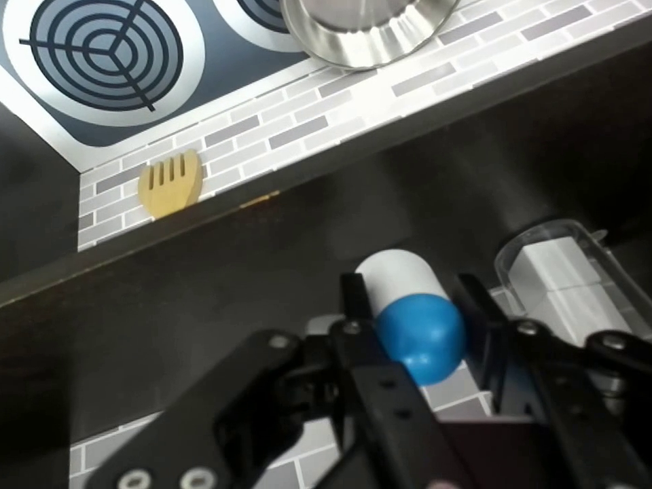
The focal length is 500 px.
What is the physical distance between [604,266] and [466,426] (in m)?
0.145

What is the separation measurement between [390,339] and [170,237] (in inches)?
2.89

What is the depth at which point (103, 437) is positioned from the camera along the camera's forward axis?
0.268 meters

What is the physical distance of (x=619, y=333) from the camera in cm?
12.2

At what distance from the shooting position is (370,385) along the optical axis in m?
0.097

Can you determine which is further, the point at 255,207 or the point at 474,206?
the point at 474,206

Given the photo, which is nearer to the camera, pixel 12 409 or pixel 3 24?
pixel 12 409

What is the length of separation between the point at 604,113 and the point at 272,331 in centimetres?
12.4

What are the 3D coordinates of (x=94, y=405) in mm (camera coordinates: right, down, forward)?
(-110, 77, 237)

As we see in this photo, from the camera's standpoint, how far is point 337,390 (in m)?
0.120

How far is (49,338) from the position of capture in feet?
0.596

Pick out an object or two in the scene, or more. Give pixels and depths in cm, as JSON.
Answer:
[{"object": "dark shelf", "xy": [174, 305], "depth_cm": 18.5}, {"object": "metal pan", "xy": [370, 28], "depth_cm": 33.8}]

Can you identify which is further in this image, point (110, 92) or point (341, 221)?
point (110, 92)

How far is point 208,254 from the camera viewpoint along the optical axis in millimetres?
164

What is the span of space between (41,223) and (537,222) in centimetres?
29.3

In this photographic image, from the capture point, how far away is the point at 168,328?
0.647ft

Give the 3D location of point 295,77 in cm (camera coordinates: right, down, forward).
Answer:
(-2.2, -12.1, 36.3)

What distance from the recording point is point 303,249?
17.6cm
